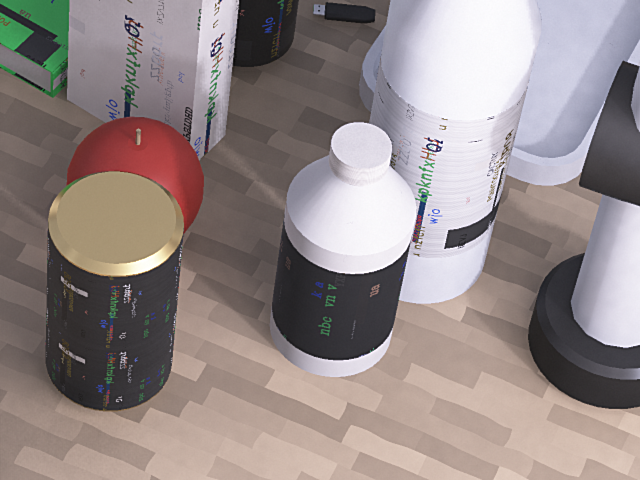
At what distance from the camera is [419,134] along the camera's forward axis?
1211 millimetres

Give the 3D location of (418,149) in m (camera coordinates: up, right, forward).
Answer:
(0.046, 0.050, 1.219)

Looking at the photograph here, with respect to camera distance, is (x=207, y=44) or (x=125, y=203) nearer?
(x=125, y=203)

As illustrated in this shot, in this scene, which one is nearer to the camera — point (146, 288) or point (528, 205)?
point (146, 288)

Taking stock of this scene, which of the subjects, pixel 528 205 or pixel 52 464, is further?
pixel 528 205

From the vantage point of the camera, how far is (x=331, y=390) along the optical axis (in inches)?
50.02

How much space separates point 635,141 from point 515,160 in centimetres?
22.1

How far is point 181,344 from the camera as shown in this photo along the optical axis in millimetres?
1280

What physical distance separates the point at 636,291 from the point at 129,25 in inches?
12.11

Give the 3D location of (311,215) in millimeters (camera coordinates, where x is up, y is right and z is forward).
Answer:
(12, -4, 1198)

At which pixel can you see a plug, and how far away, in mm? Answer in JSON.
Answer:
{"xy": [345, 12], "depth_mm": 1438}

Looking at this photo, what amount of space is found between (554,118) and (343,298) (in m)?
0.242

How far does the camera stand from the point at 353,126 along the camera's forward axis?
1.189 m

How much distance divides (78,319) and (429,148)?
19.6cm

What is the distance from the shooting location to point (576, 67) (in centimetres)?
143.2

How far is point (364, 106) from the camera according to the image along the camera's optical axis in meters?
1.400

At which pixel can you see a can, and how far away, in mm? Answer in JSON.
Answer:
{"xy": [112, 289], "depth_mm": 1163}

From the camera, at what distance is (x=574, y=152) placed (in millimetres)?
1370

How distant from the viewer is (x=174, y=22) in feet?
4.179
